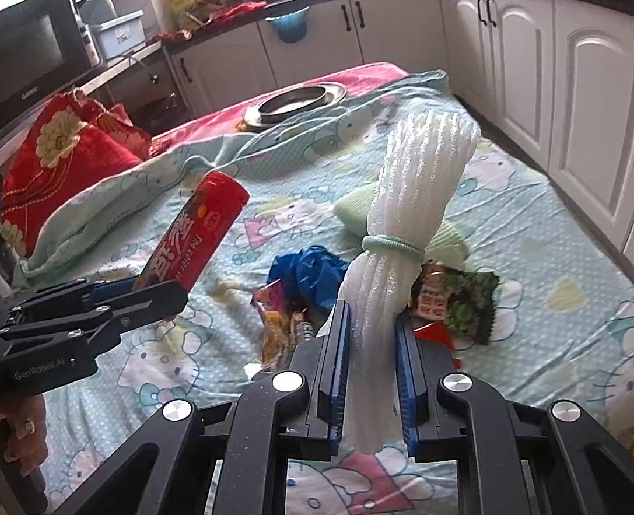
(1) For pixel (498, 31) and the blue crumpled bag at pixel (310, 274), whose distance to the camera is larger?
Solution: pixel (498, 31)
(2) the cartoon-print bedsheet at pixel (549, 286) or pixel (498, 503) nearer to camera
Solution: pixel (498, 503)
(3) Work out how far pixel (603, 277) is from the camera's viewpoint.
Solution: ~21.9 centimetres
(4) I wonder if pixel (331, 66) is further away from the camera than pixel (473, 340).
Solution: yes
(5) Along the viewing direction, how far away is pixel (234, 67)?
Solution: ~142.6 centimetres
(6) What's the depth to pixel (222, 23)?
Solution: ~127.8 centimetres
